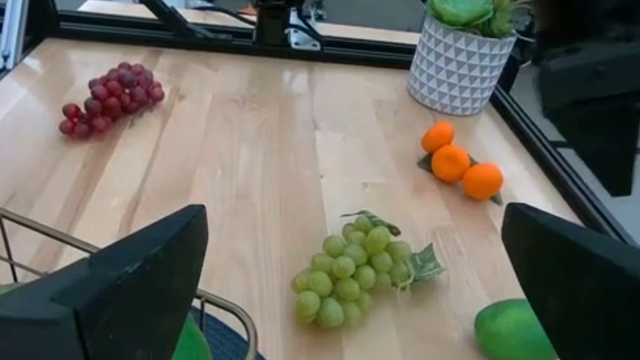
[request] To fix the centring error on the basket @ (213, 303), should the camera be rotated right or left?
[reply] Left.
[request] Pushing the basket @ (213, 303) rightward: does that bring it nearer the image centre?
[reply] Yes.
